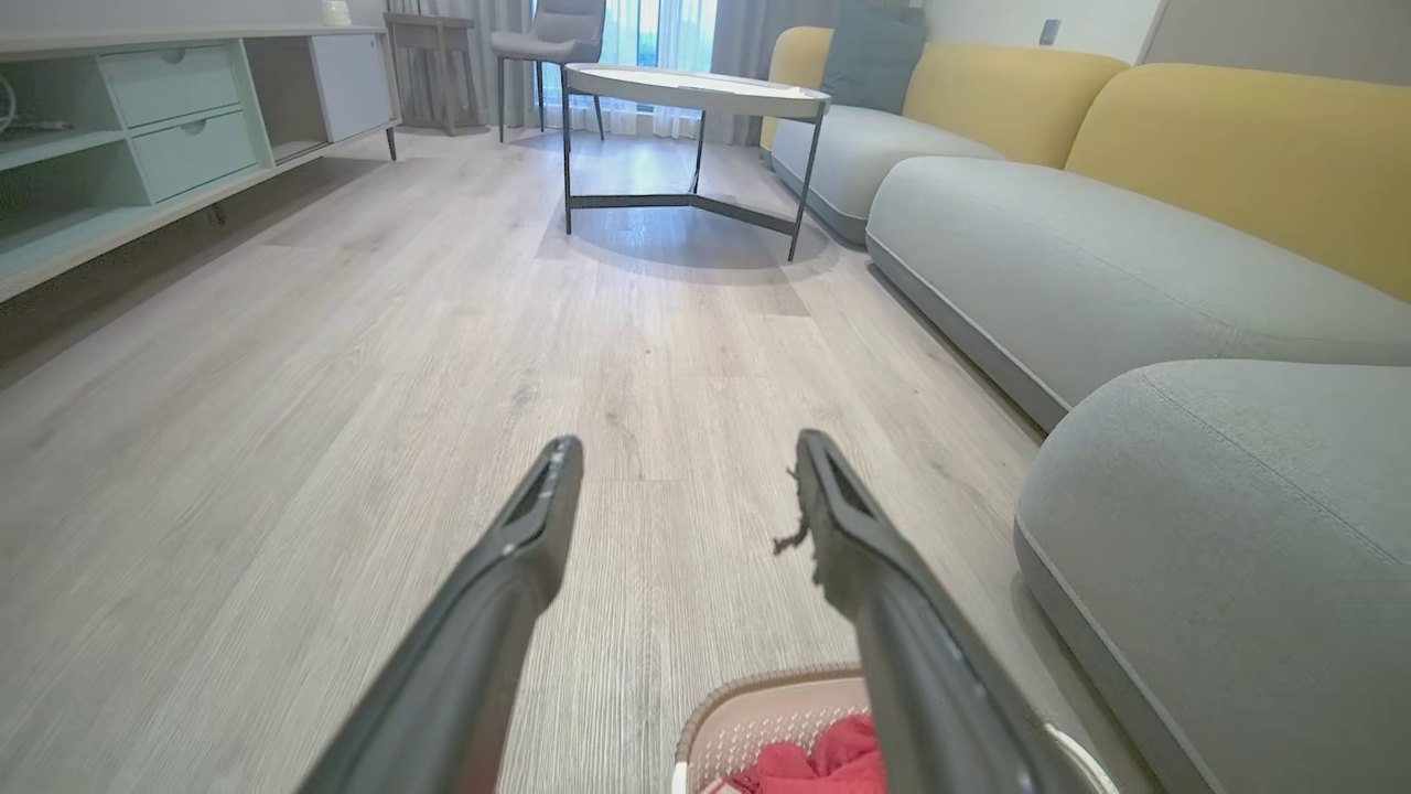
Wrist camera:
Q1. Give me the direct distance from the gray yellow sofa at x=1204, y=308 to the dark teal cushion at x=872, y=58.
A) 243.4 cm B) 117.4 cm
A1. A

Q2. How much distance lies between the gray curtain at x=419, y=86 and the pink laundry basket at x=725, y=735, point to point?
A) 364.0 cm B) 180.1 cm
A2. A

